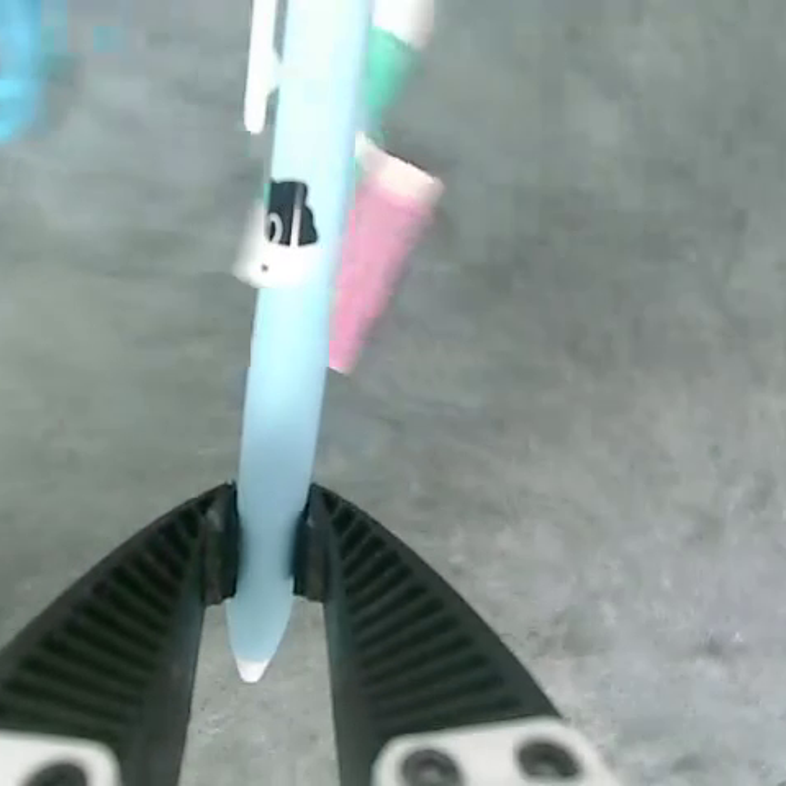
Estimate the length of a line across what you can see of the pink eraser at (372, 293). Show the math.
Real span ≈ 6.1 cm
Endpoints: (353, 367), (406, 162)
Span in the image = √((406 − 353)² + (367 − 162)²) = 212 px
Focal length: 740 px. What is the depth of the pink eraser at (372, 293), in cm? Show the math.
Distance = focal length × real span / span in the image = 740 × 6.1 / 212 = 21.3 cm
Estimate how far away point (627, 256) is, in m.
0.221
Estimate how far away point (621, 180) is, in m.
0.213
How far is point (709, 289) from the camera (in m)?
0.227
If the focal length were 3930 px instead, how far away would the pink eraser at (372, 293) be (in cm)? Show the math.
Distance = focal length × real span / span in the image = 3930 × 6.1 / 212 = 113.1 cm
